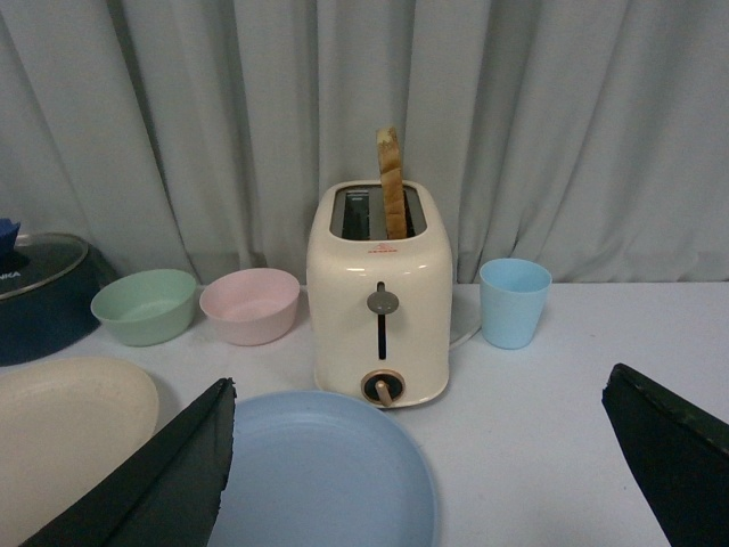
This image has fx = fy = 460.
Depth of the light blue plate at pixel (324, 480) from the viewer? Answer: 37.1 centimetres
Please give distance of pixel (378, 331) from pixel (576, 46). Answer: 34.3 centimetres
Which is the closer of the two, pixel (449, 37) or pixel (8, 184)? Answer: pixel (449, 37)
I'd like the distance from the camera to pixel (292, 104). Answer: 48.4 centimetres
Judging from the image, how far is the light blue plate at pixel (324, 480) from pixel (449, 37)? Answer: 42.6 centimetres
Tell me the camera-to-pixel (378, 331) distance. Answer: 38.0 centimetres
